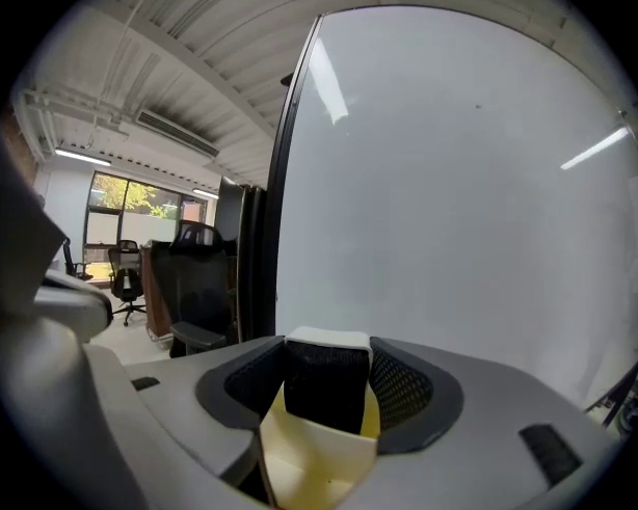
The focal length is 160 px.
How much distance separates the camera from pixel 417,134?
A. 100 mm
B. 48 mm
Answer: A
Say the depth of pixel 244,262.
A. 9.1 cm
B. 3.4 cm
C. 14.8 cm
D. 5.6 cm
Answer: C
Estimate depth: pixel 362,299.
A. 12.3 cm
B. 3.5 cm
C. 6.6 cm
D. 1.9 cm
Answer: A
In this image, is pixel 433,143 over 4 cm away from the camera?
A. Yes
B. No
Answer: A
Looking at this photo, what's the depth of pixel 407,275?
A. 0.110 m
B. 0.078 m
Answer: A
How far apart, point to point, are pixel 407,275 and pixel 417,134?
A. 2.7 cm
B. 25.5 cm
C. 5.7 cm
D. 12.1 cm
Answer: D
